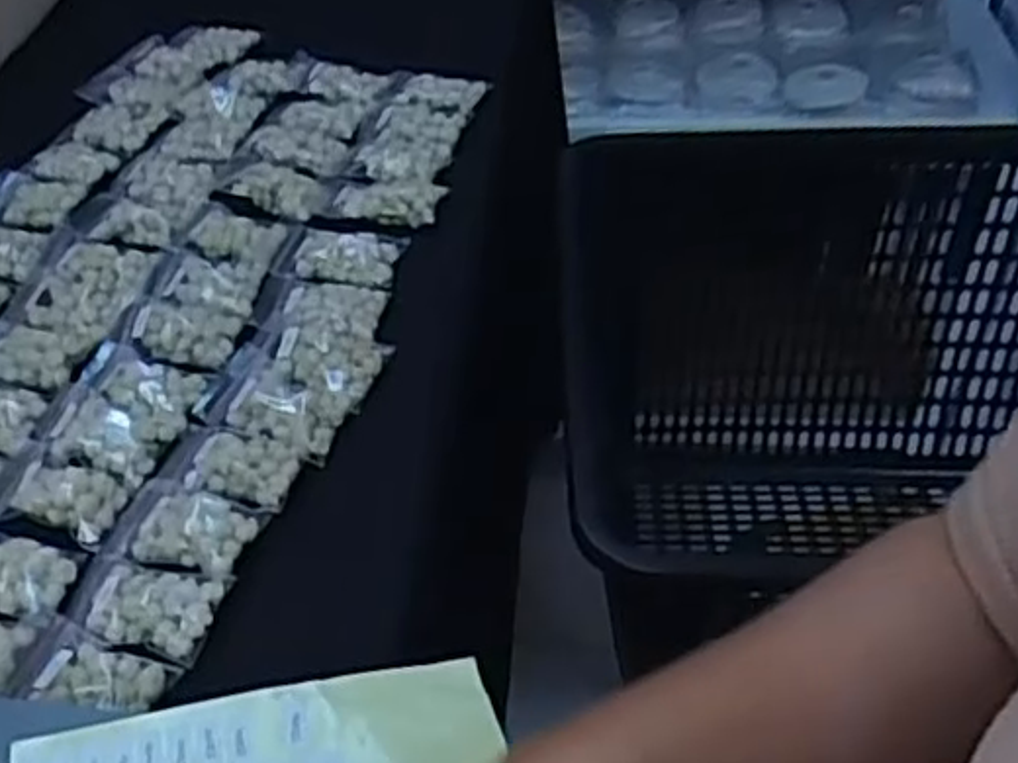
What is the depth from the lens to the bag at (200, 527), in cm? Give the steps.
Opposite edges: (135, 521), (253, 542)
Physical size parallel to the image plane ≈ 5.5 cm
Size in the image = sqrt((253 - 135)^2 + (542 - 521)^2) = 120 px
Focal length ≈ 1180 px
Distance from the camera = focal length * physical size / size in the image = 1180 * 5.5 / 120 = 54.1 cm
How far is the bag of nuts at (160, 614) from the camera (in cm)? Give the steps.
Opposite edges: (88, 595), (209, 628)
Physical size parallel to the image plane ≈ 5.5 cm
Size in the image = sqrt((209 - 88)^2 + (628 - 595)^2) = 125 px
Distance from the camera = focal length * physical size / size in the image = 1180 * 5.5 / 125 = 51.9 cm
